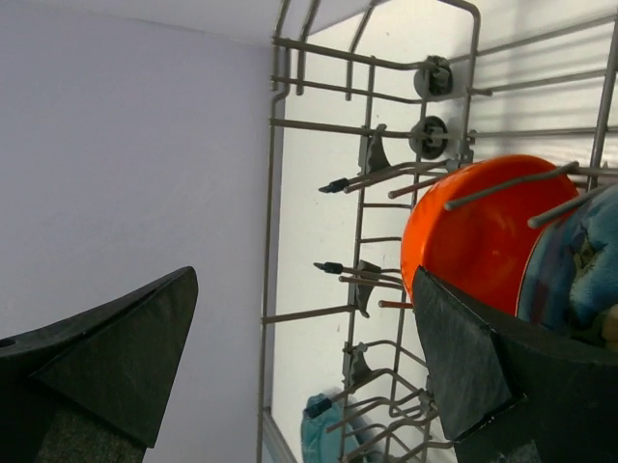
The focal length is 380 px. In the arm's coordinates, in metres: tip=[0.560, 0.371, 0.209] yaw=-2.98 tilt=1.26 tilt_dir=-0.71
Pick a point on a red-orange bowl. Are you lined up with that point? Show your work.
Red-orange bowl: at (477, 245)
Going straight down, the gripper lands at: (489, 260)
Offset right in the picture ≈ -0.004 m
Offset up in the picture ≈ 0.007 m
Picture right, in the arm's axes = (cos(yaw), sin(yaw)) = (cos(-2.98), sin(-2.98)) = (-0.987, -0.161)
Picture up, in the arm's axes = (-sin(yaw), cos(yaw)) = (0.161, -0.987)
Move = offset right · picture right + offset up · picture up = -0.004 · (-0.987, -0.161) + 0.007 · (0.161, -0.987) = (0.005, -0.006) m
Goal = tip + move = (0.560, 0.371) + (0.005, -0.006) = (0.565, 0.365) m
Length of the move = √(0.005² + (-0.006)²) = 0.008 m
Lined up (within 0.02 m)? 0.008 < 0.02, so yes
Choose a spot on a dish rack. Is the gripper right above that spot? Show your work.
Dish rack: at (430, 137)
Going straight down, the gripper lands at: (489, 260)
Offset right in the picture ≈ -0.101 m
Offset up in the picture ≈ 0.082 m
Picture right, in the arm's axes = (cos(yaw), sin(yaw)) = (cos(-2.98), sin(-2.98)) = (-0.987, -0.161)
Picture up, in the arm's axes = (-sin(yaw), cos(yaw)) = (0.161, -0.987)
Move = offset right · picture right + offset up · picture up = -0.101 · (-0.987, -0.161) + 0.082 · (0.161, -0.987) = (0.113, -0.065) m
Goal = tip + move = (0.560, 0.371) + (0.113, -0.065) = (0.673, 0.306) m
Length of the move = √(0.113² + (-0.065)²) = 0.130 m
Lined up (within 0.02 m)? 0.130 ≥ 0.02, so no
